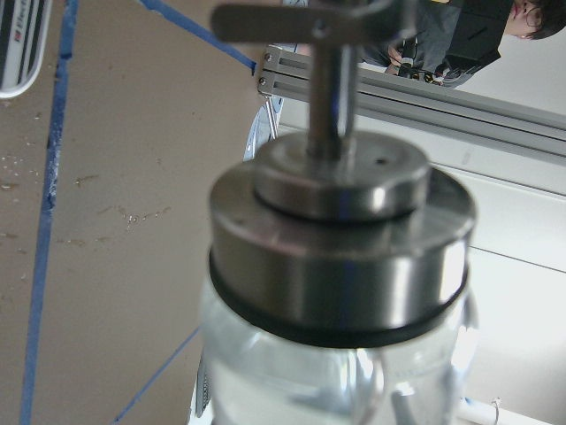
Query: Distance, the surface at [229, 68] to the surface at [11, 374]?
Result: 35.8 cm
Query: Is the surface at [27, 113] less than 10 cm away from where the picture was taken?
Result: no
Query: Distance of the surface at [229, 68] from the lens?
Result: 46.8 cm
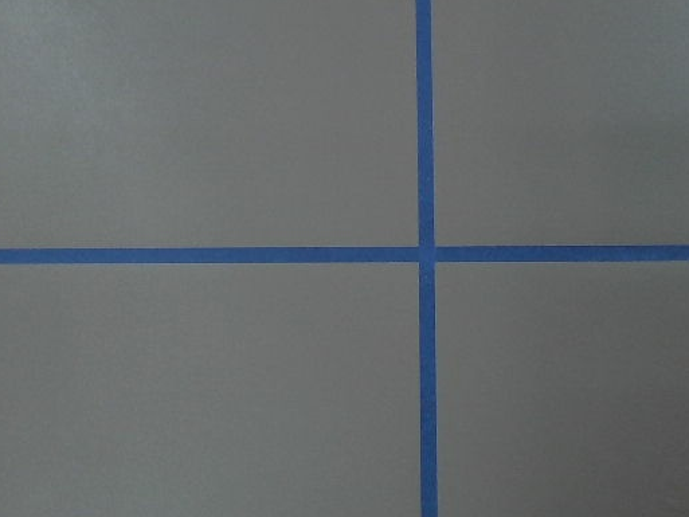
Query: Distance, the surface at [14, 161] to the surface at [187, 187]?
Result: 12.0 cm
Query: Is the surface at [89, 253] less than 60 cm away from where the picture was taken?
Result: yes
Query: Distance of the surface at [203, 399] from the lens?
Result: 39.5 cm
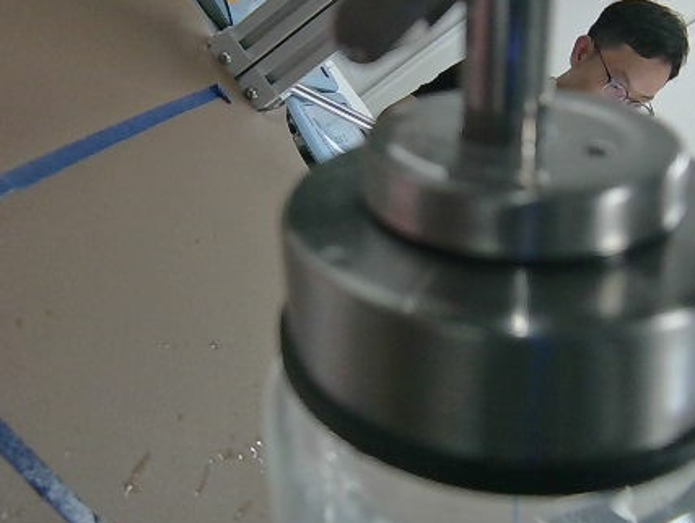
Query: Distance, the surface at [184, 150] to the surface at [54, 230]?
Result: 14.9 cm
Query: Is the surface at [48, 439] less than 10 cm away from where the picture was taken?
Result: no
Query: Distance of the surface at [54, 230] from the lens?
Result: 35.2 cm
